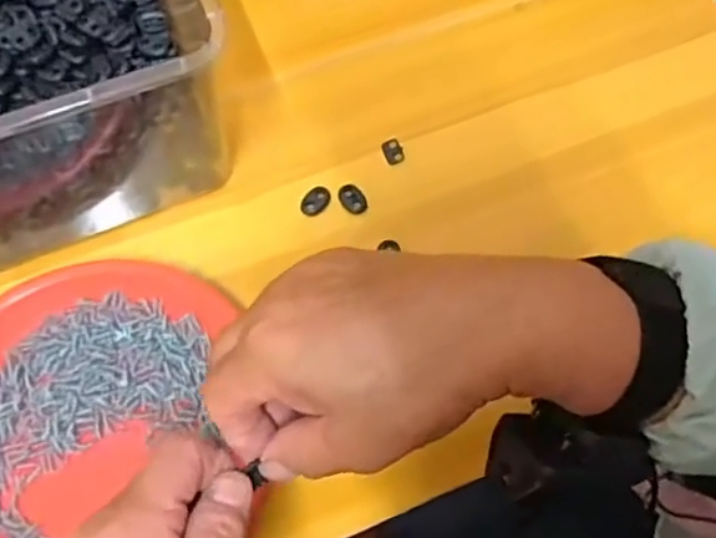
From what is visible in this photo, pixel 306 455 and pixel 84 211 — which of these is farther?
pixel 84 211

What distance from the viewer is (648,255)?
28.3 centimetres

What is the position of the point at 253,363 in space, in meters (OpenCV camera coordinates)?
(-0.034, 0.031, 0.240)

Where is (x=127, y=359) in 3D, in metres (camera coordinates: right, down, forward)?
(-0.134, 0.053, 0.429)

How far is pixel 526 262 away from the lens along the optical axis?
10.25 inches

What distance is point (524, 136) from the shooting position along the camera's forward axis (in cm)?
48.1

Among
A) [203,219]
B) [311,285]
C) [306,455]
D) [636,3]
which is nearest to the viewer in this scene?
[306,455]

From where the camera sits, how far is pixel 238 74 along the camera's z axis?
1.705ft

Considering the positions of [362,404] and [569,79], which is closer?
[362,404]

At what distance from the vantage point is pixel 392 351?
243 mm

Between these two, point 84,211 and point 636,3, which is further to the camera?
point 636,3

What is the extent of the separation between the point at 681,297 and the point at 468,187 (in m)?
0.23

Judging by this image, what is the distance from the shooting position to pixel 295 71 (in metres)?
0.52

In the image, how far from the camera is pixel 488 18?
529mm

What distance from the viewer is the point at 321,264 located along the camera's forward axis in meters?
0.29

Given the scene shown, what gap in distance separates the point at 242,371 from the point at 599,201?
0.31 m

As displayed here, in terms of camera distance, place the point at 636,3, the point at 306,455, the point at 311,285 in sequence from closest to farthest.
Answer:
the point at 306,455 < the point at 311,285 < the point at 636,3

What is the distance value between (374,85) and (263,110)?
0.260 ft

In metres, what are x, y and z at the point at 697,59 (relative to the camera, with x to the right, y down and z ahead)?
(0.234, -0.144, 0.491)

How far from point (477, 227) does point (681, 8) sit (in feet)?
0.74

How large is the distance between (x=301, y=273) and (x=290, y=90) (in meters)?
0.27

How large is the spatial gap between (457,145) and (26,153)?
278 millimetres

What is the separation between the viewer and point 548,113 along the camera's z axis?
48.4 centimetres
